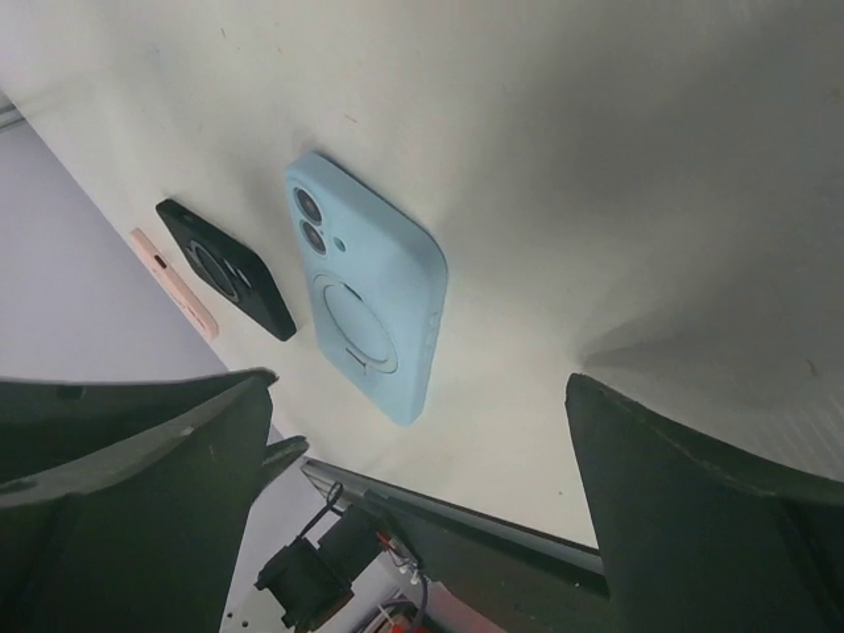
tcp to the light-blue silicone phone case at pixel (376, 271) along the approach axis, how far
0.054 m

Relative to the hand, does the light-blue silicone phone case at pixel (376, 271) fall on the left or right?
Left

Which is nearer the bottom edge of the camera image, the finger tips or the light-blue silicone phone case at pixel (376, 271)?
The finger tips

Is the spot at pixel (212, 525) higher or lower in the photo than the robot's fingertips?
Lower

